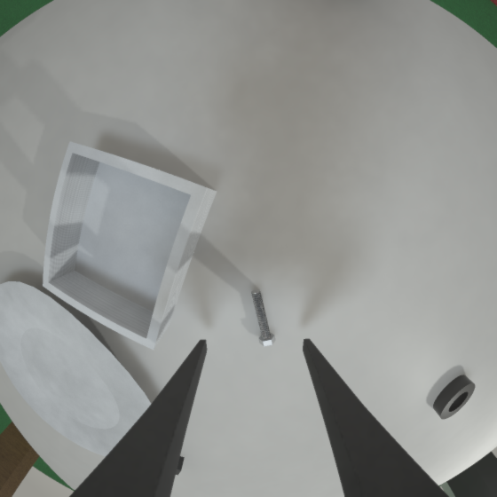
I'm aiming for the tray located at x=122, y=240: left or right from here?
Left.
You're looking through the wrist camera. How would you move to aim straight at the roll of tape located at x=451, y=394?
Right by 22.2 cm and down by 10.7 cm.
Required end-effector translation to the plate located at x=66, y=370?
Left by 18.2 cm, down by 6.5 cm and forward by 1.2 cm.
I'm the arm. In my wrist camera, how far is the tray located at x=122, y=240 above or below where I'm pointing?
Up by 6.1 cm.
Current distance from fingertips to the bolt located at x=262, y=319?
1.7 cm.
how far do my fingers have to go to hit pixel x=45, y=222, each way
Left by 16.4 cm, up by 7.7 cm and forward by 1.7 cm.
lateral/vertical alignment correction for pixel x=428, y=192
Right by 12.5 cm and up by 9.7 cm.
